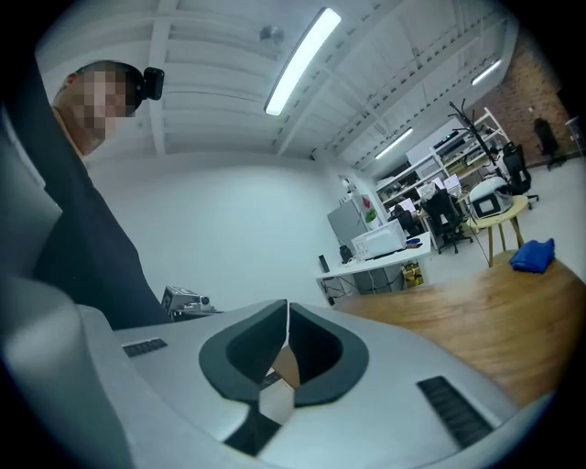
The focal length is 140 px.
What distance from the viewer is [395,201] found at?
3358 mm

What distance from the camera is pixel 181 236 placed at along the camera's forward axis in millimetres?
1092

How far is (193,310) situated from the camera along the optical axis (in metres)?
0.213

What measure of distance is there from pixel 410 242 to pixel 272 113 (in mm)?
1830

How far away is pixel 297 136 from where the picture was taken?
6.961ft

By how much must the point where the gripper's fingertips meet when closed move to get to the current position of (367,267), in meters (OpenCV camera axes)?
(0.682, 0.252, 1.007)

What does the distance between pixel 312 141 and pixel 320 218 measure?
1.578m

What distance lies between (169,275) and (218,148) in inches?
71.50

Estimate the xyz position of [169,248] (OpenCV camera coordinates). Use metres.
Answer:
(-1.081, 0.145, 1.002)

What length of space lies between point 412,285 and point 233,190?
2.666m

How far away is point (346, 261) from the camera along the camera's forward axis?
1.594 metres

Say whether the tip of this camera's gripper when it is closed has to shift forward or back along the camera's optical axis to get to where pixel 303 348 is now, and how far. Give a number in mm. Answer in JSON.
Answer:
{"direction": "back", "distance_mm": 28}

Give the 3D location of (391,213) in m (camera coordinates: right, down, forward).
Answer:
(2.209, -0.409, 2.653)

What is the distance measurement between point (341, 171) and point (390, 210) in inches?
64.66

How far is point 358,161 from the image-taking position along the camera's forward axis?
3.783 m

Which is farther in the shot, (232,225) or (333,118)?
(333,118)

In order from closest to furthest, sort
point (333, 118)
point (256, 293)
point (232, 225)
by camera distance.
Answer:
point (256, 293) < point (232, 225) < point (333, 118)

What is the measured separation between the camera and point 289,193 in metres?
1.943

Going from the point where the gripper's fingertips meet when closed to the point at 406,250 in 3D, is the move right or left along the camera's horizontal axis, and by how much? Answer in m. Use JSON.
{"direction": "right", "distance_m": 0.953}

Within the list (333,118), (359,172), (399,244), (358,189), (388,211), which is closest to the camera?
(399,244)

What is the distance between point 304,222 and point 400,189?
134.29 inches

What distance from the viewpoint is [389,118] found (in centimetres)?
220.3

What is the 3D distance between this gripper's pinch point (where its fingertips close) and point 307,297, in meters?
1.542

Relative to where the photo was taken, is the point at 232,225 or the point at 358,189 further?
the point at 358,189

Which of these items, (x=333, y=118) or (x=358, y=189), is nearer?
(x=333, y=118)

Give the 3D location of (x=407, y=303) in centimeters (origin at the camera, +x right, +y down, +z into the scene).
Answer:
(46.7, 28.5, 42.1)

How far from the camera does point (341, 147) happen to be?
2700 mm
